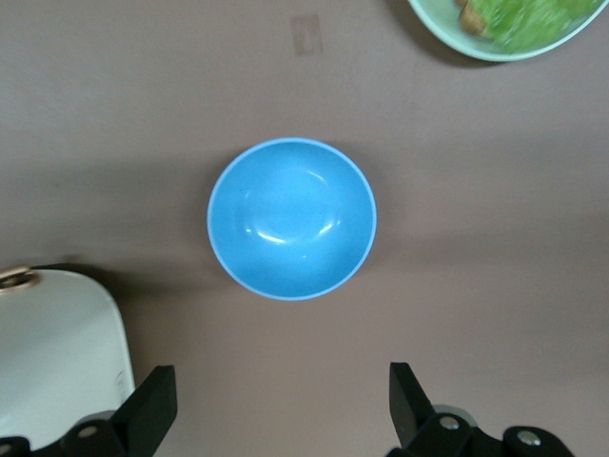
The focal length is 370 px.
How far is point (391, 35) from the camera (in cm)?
31.0
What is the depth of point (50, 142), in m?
0.314
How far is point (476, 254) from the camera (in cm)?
37.7
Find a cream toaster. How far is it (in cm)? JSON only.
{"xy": [57, 353], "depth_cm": 26.7}
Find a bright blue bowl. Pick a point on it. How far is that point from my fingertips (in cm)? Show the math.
Where the fingertips would meet: pixel (284, 372), depth ≈ 16.4 cm
Bright blue bowl: pixel (291, 218), depth ≈ 33.4 cm
Ahead = object depth − fingertip depth = 33.4 − 16.4 = 17.0 cm
Right of the fingertips ≈ -0.4 cm
Down from the fingertips ≈ -7.5 cm
Distance = √(ahead² + right² + down²) = √(17.0² + (-0.4)² + (-7.5)²) = 18.6 cm
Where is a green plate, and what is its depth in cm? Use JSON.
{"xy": [447, 33], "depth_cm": 29.0}
